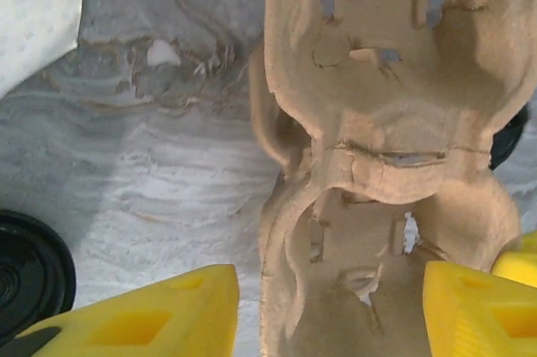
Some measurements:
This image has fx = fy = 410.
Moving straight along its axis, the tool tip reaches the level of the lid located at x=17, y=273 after 4 inches.
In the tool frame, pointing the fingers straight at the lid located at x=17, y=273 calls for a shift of 7 inches left and 4 inches down.
